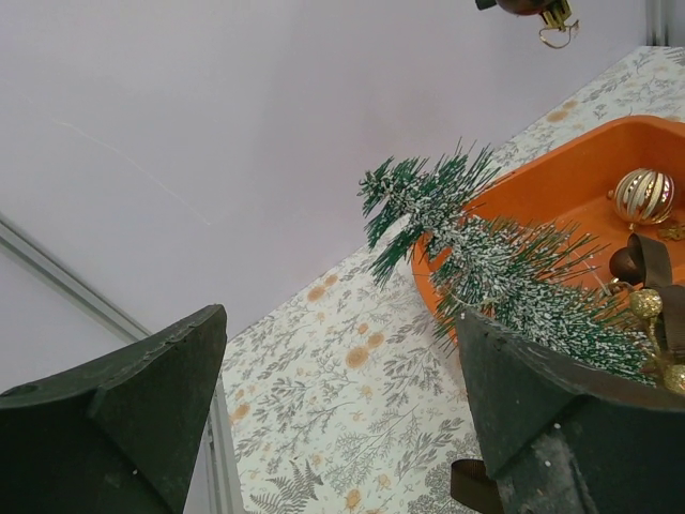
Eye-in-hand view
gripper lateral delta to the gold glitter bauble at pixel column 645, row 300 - Right by 0.135 m.
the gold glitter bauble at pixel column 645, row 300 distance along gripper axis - 0.023 m.
